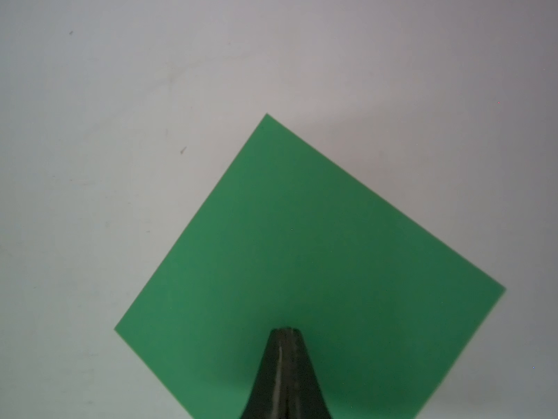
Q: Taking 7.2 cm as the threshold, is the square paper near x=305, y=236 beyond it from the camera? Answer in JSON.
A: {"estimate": true}
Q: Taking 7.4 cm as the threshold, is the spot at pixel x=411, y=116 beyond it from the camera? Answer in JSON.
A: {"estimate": true}
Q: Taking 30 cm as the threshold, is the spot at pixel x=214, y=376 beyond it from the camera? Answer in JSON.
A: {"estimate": false}
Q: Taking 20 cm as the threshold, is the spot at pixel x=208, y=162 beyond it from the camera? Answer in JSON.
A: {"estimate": false}
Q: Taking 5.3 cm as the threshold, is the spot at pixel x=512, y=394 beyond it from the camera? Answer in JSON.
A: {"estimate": true}
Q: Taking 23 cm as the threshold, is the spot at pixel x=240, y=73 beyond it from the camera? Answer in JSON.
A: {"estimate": false}
